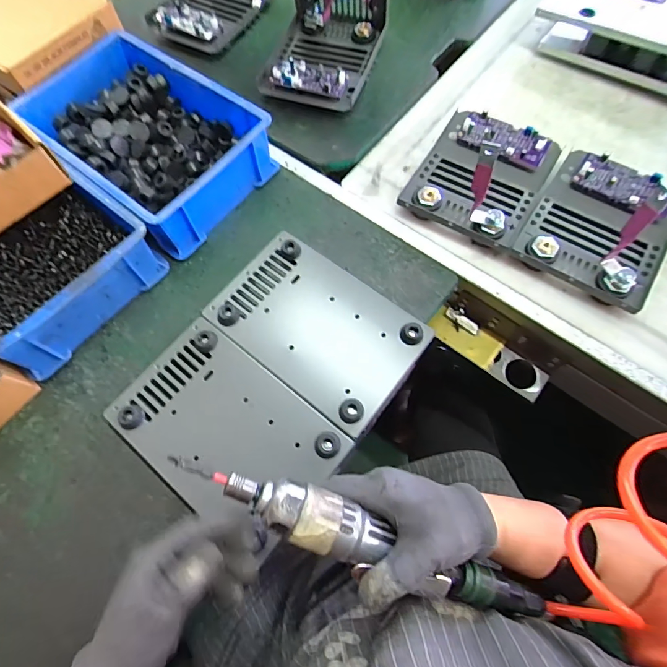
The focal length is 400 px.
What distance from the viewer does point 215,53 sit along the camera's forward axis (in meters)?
0.654

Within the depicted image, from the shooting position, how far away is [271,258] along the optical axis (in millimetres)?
494

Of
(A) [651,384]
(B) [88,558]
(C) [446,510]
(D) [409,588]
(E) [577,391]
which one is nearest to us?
(D) [409,588]

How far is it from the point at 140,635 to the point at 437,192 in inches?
20.72

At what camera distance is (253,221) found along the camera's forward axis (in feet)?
1.757

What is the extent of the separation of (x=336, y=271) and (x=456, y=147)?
260mm

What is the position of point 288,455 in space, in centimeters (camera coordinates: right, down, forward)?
(-4.6, 12.3, 40.6)

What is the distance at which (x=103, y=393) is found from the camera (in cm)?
44.9

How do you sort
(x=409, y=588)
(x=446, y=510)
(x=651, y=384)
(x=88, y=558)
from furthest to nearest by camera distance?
(x=651, y=384) → (x=88, y=558) → (x=446, y=510) → (x=409, y=588)

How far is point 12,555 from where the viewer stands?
39.3 centimetres

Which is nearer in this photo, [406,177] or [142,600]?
[142,600]

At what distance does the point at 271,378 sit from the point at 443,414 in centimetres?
39.9

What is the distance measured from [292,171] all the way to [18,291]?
1.219 feet

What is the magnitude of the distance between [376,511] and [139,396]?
0.283 m

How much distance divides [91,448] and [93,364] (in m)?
0.096

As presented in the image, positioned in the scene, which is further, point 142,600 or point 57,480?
point 57,480

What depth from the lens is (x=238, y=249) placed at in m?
0.523

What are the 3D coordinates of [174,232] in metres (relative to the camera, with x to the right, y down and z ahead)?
(-0.191, -0.120, 0.476)

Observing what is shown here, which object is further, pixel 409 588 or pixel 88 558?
pixel 88 558

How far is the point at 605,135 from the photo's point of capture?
0.592 meters

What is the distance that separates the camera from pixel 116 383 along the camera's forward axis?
1.490 feet

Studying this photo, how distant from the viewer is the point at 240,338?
453mm

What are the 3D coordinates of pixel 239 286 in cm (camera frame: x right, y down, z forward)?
(-11.4, -5.7, 48.1)
